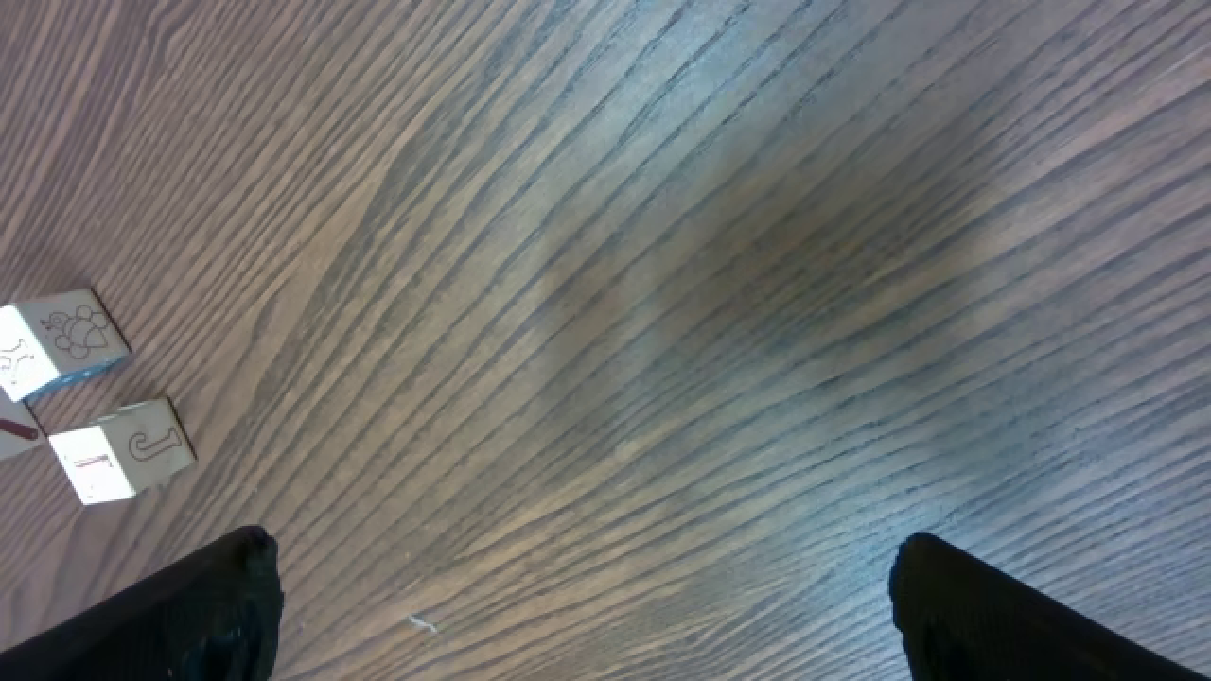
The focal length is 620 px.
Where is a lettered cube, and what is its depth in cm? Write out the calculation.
Location: (120, 454)
Edge pixels: (109, 417), (138, 491)
Apparent size = sqrt((138 - 109)^2 + (491 - 417)^2) = 79 px
True size: about 3.0 cm
Distance from the camera = focal length * true size / apparent size = 620 * 3.0 / 79 = 23.5 cm
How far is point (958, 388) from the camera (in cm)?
17.3
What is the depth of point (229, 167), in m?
0.212
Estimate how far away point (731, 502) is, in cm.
20.2
